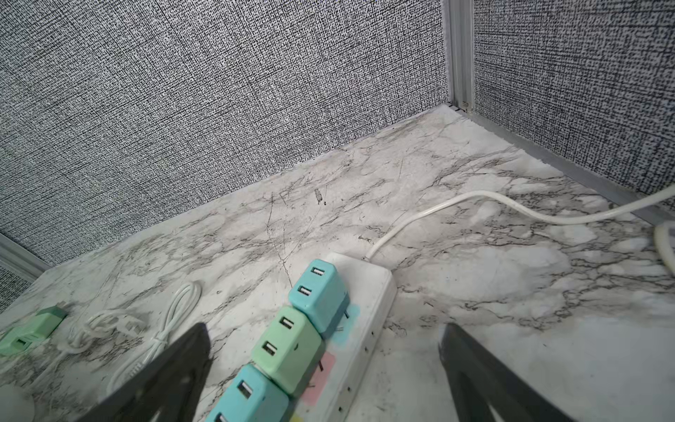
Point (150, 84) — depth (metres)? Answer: 0.484m
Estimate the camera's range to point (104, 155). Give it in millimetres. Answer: 552mm
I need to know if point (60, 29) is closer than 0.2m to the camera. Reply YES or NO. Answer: NO
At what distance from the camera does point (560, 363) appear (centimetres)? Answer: 15.9cm
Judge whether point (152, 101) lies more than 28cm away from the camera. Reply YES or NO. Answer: YES
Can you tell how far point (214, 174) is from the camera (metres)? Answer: 0.593m
